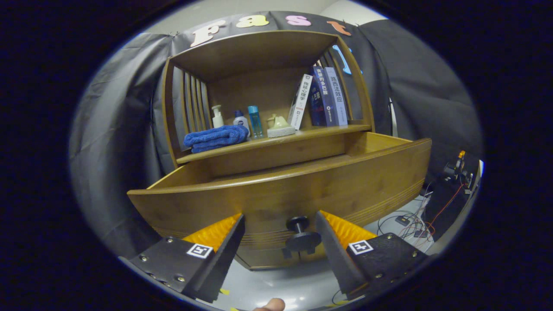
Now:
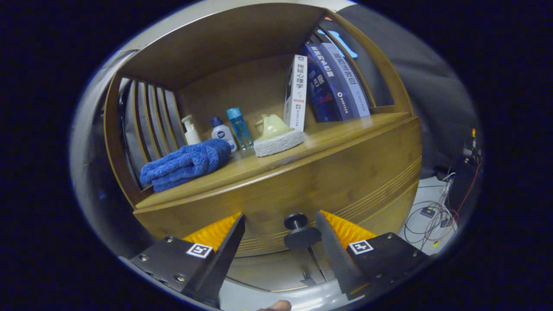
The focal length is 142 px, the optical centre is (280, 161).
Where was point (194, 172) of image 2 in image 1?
[228, 141]
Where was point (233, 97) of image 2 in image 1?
[252, 97]
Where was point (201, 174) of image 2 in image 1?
[232, 143]
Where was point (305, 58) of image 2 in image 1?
[310, 77]
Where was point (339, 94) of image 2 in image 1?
[328, 107]
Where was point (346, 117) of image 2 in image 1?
[330, 124]
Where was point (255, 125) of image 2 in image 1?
[267, 120]
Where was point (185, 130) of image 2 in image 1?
[213, 115]
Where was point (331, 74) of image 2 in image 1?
[325, 92]
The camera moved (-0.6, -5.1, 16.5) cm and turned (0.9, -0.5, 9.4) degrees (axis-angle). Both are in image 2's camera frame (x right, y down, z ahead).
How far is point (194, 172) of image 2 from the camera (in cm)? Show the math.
Match in image 1: (228, 141)
Lens distortion: too large to triangulate
Depth by eye ≈ 19.6 cm
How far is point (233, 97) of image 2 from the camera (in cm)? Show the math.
Match in image 1: (252, 97)
Lens distortion: too large to triangulate
Depth by eye ≈ 44.4 cm
